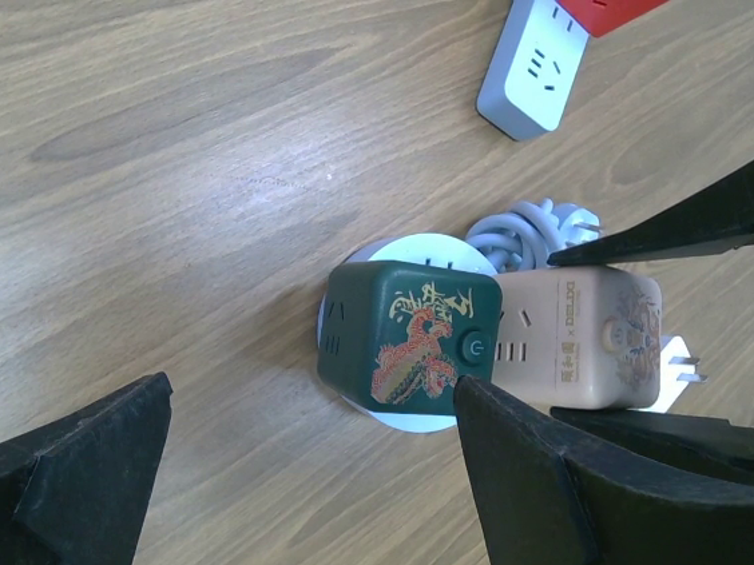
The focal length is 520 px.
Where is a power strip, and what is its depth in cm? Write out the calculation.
Position in the image: (535, 63)
Endpoints: (493, 54), (572, 83)
Size in pixels = √((572 − 493)² + (83 − 54)²) = 84 px
Physical size ≈ 4.9 cm
Distance from the camera = focal length × physical size / size in pixels = 520 × 4.9 / 84 = 30.3 cm
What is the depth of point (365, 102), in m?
0.28
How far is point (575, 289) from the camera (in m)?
0.20
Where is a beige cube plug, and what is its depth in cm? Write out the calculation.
Position in the image: (579, 330)
Endpoints: (575, 408), (580, 267)
Size in pixels = √((580 − 575)² + (408 − 267)²) = 141 px
Physical size ≈ 5.3 cm
Distance from the camera = focal length × physical size / size in pixels = 520 × 5.3 / 141 = 19.5 cm
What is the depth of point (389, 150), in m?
0.28
